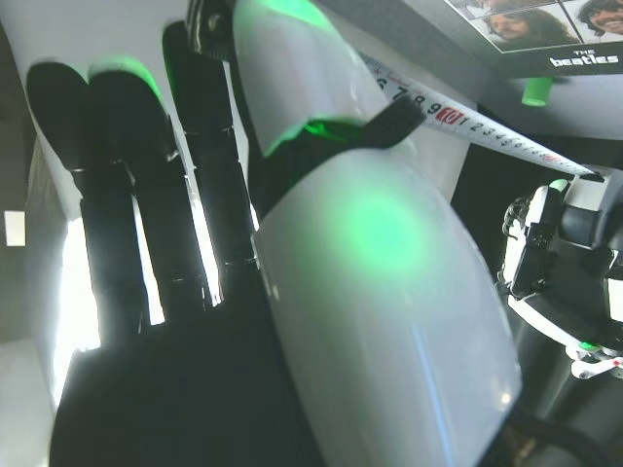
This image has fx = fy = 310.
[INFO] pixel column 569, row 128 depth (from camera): 479 mm
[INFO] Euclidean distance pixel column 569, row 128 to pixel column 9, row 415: 915 mm
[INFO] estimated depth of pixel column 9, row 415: 373 mm
